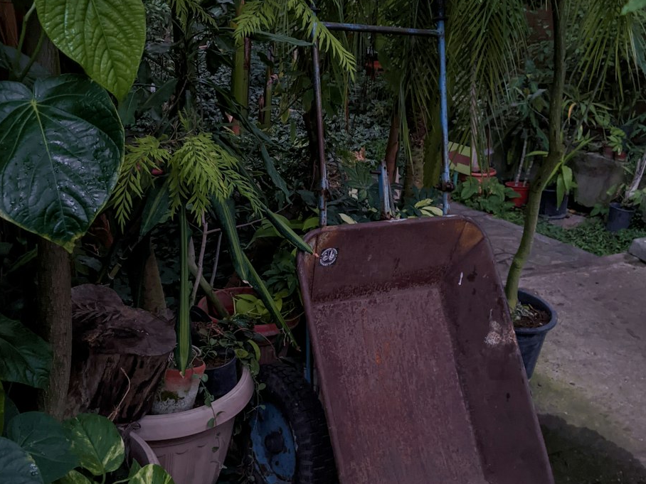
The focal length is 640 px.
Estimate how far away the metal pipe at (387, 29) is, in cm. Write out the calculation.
Edge pixels: (325, 26), (438, 32)
True size ≈ 29.1 cm
Apparent size = sqrt((438 - 325)^2 + (32 - 26)^2) = 113 px
Depth = focal length * true size / apparent size = 640 * 29.1 / 113 = 164.8 cm
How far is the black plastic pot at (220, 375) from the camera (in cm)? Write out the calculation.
Edge pixels: (205, 385), (238, 368)
True size ≈ 9.5 cm
Apparent size = sqrt((238 - 205)^2 + (385 - 368)^2) = 37 px
Depth = focal length * true size / apparent size = 640 * 9.5 / 37 = 164.3 cm
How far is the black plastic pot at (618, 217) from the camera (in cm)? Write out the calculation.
Edge pixels: (616, 202), (616, 232)
True size ≈ 18.6 cm
Apparent size = 232 - 202 = 30 px
Depth = focal length * true size / apparent size = 640 * 18.6 / 30 = 396.8 cm
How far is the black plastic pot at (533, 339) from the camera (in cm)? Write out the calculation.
Edge pixels: (540, 298), (528, 379)
True size ≈ 27.1 cm
Apparent size = sqrt((540 - 528)^2 + (379 - 298)^2) = 82 px
Depth = focal length * true size / apparent size = 640 * 27.1 / 82 = 211.5 cm
